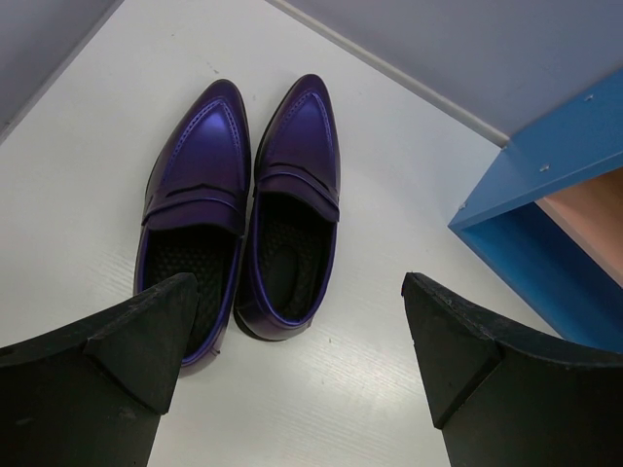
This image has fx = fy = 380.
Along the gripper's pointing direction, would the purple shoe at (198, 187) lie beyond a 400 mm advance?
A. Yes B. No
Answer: B
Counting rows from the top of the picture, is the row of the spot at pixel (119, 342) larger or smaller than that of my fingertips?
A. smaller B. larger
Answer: B
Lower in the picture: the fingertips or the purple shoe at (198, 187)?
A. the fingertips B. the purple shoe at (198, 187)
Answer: A
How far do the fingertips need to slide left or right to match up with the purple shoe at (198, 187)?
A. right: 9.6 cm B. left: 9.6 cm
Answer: B
